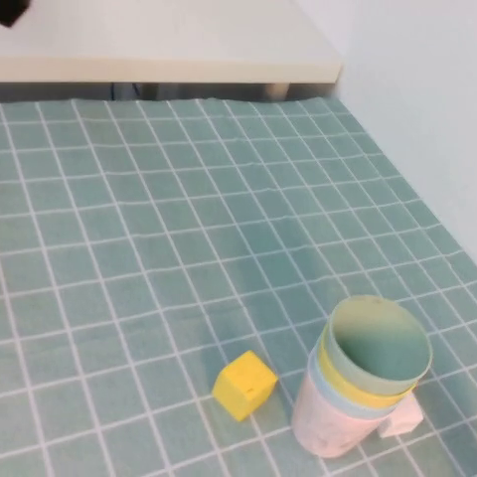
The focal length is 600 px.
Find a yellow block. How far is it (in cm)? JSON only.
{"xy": [244, 383], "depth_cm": 47.1}
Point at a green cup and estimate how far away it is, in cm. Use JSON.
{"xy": [377, 345], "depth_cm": 46.3}
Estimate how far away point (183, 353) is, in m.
0.514
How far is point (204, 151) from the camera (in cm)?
71.3
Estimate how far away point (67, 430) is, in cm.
44.1
